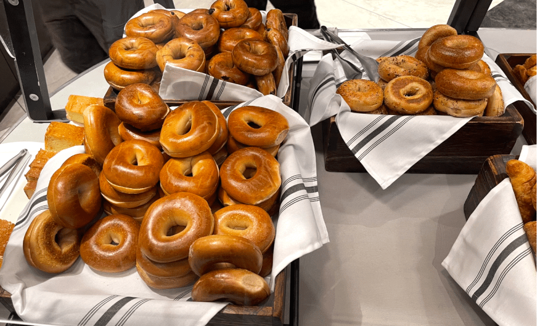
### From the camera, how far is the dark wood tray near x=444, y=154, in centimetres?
about 90.7cm

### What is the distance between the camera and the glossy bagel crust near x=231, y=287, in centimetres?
about 62.5cm

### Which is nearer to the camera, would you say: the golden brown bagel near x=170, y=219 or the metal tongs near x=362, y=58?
the golden brown bagel

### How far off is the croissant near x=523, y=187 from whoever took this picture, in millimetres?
about 721mm

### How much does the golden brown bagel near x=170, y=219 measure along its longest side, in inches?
about 4.3in

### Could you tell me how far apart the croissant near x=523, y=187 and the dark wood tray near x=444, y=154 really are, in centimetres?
about 19.8cm

